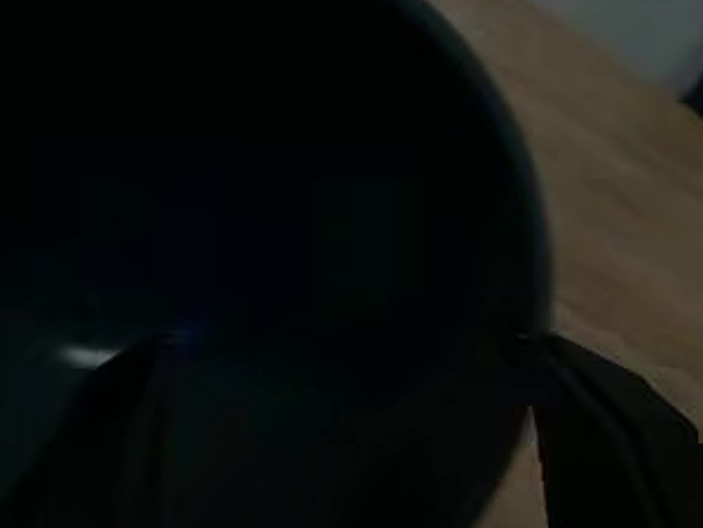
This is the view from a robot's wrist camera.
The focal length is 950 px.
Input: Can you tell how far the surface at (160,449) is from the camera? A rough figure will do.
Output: The camera is 8 centimeters from the surface at (160,449).
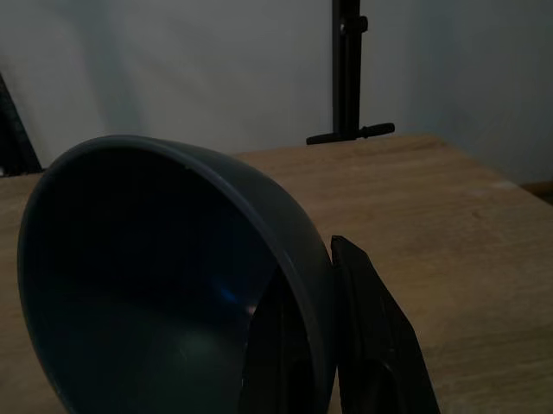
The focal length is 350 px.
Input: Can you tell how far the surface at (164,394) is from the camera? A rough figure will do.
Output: The camera is 11 centimeters from the surface at (164,394).
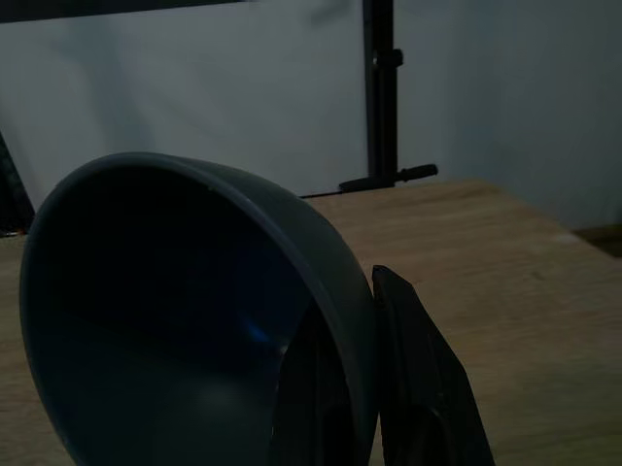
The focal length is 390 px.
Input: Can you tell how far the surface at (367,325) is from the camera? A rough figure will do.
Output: The camera is 7 centimeters from the surface at (367,325).
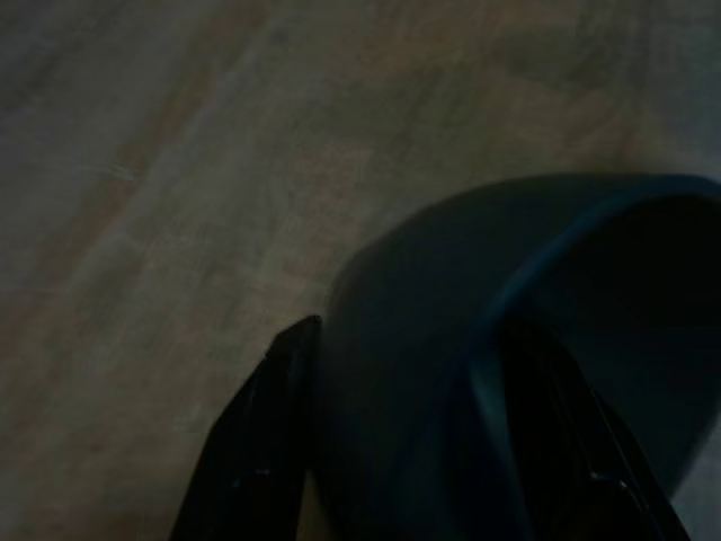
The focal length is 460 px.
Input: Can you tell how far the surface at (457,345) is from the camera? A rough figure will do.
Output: The camera is 8 centimeters from the surface at (457,345).
